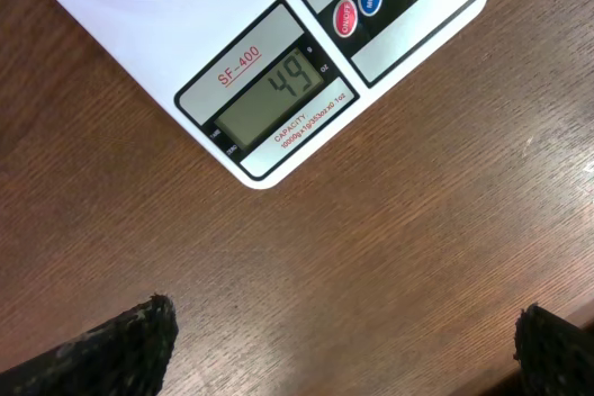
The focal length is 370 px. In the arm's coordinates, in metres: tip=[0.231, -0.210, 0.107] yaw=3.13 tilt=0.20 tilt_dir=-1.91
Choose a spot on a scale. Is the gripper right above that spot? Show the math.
Scale: at (278, 92)
Spot straight below the gripper: (338, 198)
Gap right in the image ~ -0.029 m
Gap up in the image ~ 0.058 m
Image right, in the arm's axes = (cos(yaw), sin(yaw)) = (cos(3.13), sin(3.13)) = (-1.000, 0.012)
Image up, in the arm's axes = (-sin(yaw), cos(yaw)) = (-0.012, -1.000)
Move = gap right * image right + gap up * image up = -0.029 * (-1.000, 0.012) + 0.058 * (-0.012, -1.000) = (0.028, -0.058) m
Goal = tip + move = (0.231, -0.210) + (0.028, -0.058) = (0.259, -0.268) m
Distance to move = sqrt(0.028**2 + (-0.058)**2) = 0.064 m
Lined up (within 0.02 m)? 0.064 >= 0.02, so no
